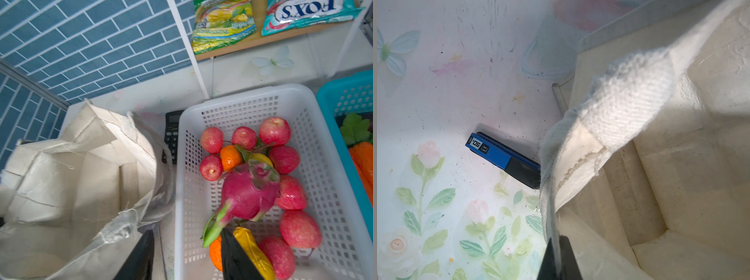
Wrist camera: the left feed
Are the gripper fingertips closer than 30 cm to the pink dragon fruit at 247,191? Yes
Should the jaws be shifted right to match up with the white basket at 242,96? Yes
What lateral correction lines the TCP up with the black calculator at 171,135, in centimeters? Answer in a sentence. Laterally, the black calculator at 171,135 lies away from the gripper tips by 3.3 cm to the left.
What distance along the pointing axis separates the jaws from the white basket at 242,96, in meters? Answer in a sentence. The along-axis distance from the fingertips to the white basket at 242,96 works out to 0.284 m.
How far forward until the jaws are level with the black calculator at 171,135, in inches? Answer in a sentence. Ignoring sideways offset, the black calculator at 171,135 is ahead of the fingertips along the gripper's pointing direction by 14.6 in.
